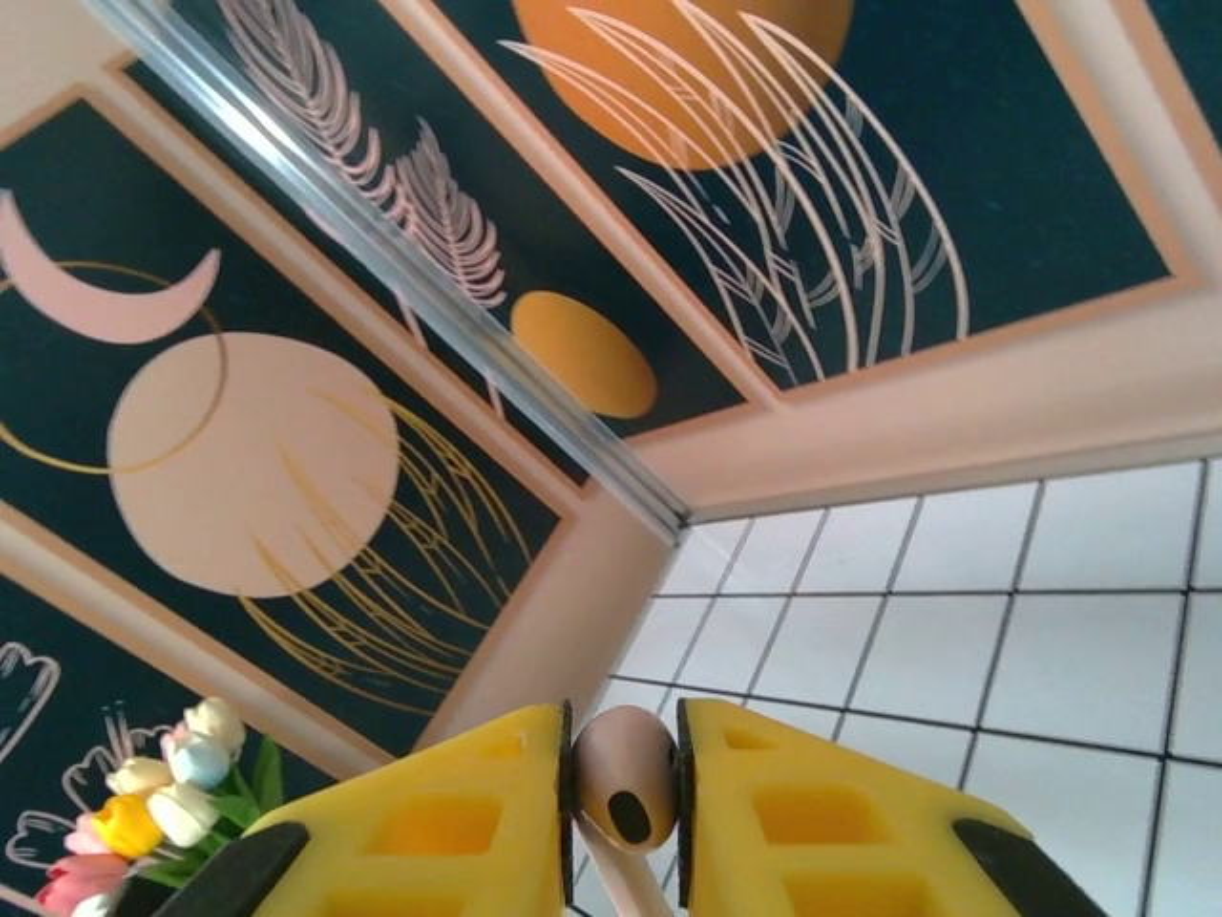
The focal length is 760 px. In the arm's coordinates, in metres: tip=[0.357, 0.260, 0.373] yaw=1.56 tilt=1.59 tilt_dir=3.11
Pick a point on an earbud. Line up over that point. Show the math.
Earbud: at (625, 749)
Where the gripper would land: (627, 744)
Offset right in the picture ≈ 0.001 m
Offset up in the picture ≈ -0.003 m
Picture right, in the arm's axes = (cos(yaw), sin(yaw)) = (cos(1.56), sin(1.56)) = (0.011, 1.000)
Picture up, in the arm's axes = (-sin(yaw), cos(yaw)) = (-1.000, 0.011)
Move = offset right × picture right + offset up × picture up = 0.001 × (0.011, 1.000) + (-0.003) × (-1.000, 0.011) = (0.003, 0.001) m
Goal = tip + move = (0.357, 0.260) + (0.003, 0.001) = (0.360, 0.261) m
Distance to move = √(0.003² + 0.001²) = 0.003 m
Lined up before moving (within 0.02 m)? 0.003 < 0.02, so yes
